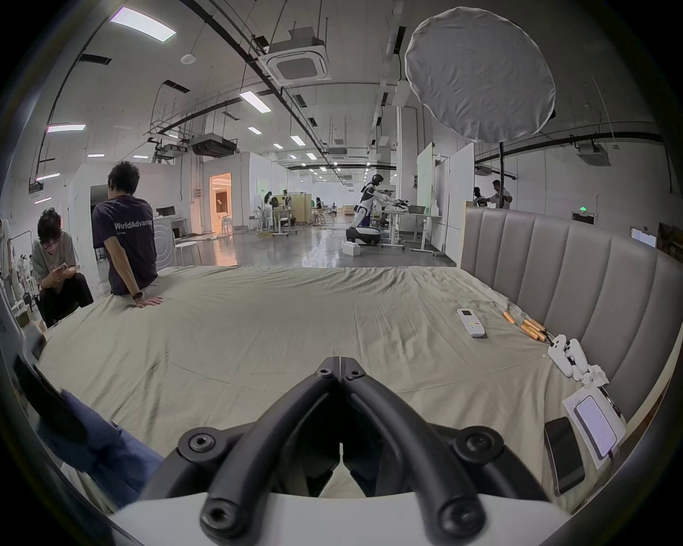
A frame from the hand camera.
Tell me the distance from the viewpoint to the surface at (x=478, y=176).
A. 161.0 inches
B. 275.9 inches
B
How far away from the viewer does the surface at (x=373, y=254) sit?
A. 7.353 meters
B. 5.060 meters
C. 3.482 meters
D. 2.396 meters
C
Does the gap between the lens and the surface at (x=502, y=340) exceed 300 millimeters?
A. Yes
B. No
A
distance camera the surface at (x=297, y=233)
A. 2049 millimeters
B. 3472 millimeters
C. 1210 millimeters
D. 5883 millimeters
D
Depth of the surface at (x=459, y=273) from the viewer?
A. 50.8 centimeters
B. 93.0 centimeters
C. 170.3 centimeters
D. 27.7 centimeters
B
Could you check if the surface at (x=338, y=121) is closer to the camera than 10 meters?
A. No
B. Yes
B
